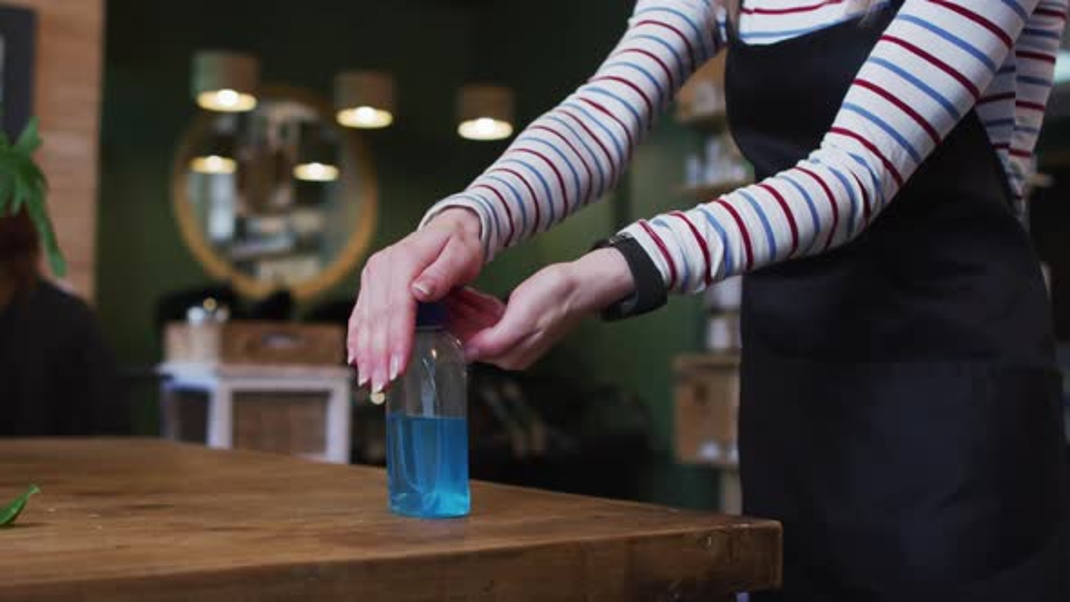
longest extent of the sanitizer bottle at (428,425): 0.15 m
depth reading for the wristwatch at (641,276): 1.40 m
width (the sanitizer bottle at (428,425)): 0.06 m
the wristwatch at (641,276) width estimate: 0.05 m
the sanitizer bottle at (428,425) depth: 1.46 m
